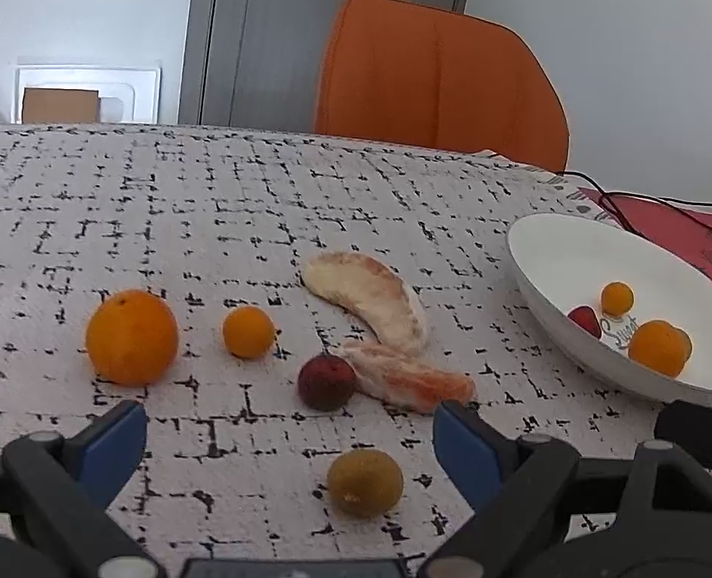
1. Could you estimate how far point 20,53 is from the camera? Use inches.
54.2 inches
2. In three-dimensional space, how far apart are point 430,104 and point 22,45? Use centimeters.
130.6 centimeters
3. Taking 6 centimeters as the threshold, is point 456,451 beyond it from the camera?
Yes
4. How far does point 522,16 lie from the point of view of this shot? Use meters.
1.422 meters
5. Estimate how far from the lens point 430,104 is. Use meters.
0.872 meters
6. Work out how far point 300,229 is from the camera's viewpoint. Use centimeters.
37.4 centimeters
